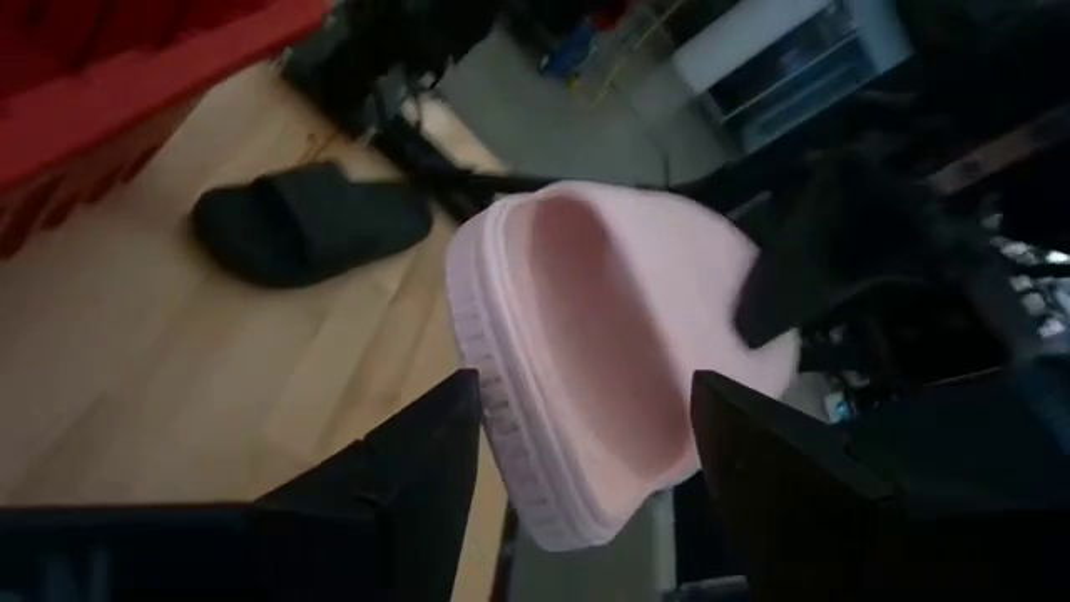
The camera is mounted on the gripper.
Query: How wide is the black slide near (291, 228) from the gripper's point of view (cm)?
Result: Approx. 9.9 centimeters
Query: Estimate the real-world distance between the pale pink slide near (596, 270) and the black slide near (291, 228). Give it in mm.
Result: Approx. 390 millimeters
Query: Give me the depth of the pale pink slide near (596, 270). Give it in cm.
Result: Approx. 14.0 centimeters
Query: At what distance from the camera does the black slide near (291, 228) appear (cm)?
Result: Approx. 45.5 centimeters
